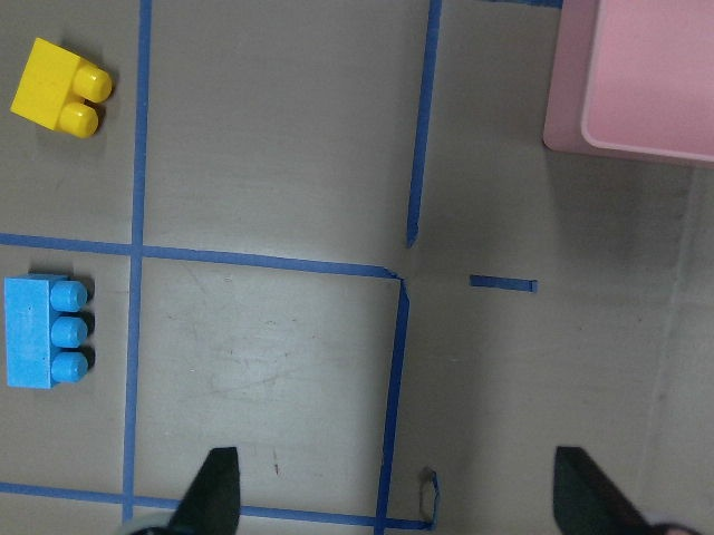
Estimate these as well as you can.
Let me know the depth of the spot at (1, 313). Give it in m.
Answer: 0.467
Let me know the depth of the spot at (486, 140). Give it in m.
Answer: 0.444
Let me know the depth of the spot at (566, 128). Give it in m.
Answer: 0.382
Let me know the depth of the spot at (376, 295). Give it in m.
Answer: 0.462
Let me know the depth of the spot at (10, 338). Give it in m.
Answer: 0.438
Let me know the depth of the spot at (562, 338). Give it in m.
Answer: 0.466
